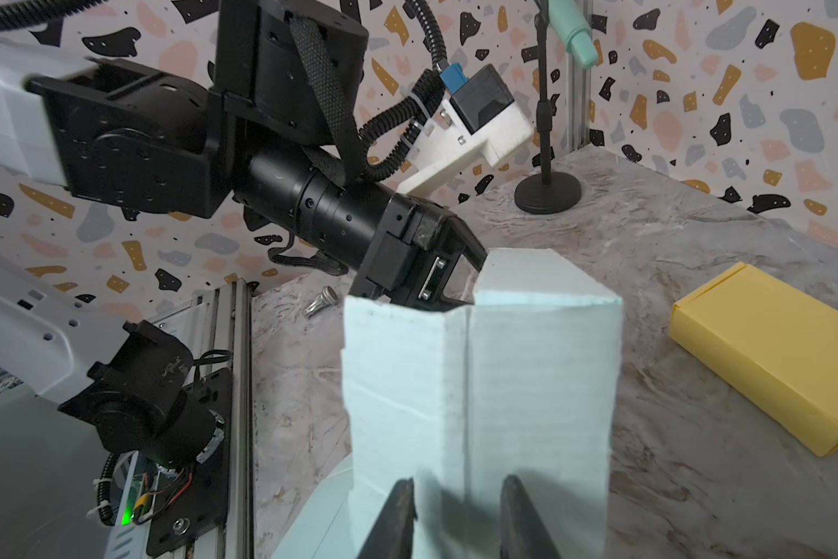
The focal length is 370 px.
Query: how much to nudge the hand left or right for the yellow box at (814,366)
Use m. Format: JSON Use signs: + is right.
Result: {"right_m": 0.299}
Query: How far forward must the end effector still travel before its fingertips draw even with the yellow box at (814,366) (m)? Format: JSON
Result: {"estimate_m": 0.180}
